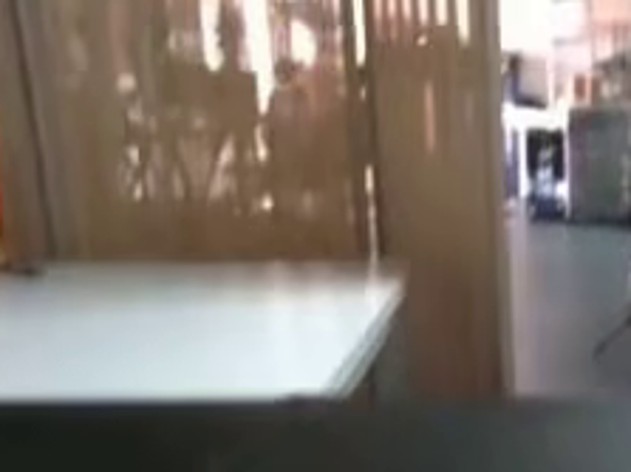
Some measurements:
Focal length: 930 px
Give the depth of point x=522, y=343 relative to the camera. I need it in metres.
Answer: 3.65
Which object, point x=451, y=366 or point x=128, y=204, has more distance to the camera?
Answer: point x=128, y=204
How far off is point x=120, y=100 from whoever took this picture? I need it in metres.
Answer: 1.51
What depth does the camera see point x=151, y=323 at? I need it in metres.
Answer: 1.03
Could you estimate how far point x=355, y=24 is from the camera? I need it in metres.
Answer: 1.44
How far away from the viewer does point x=403, y=24 sit? I need it in metres.
Answer: 1.30
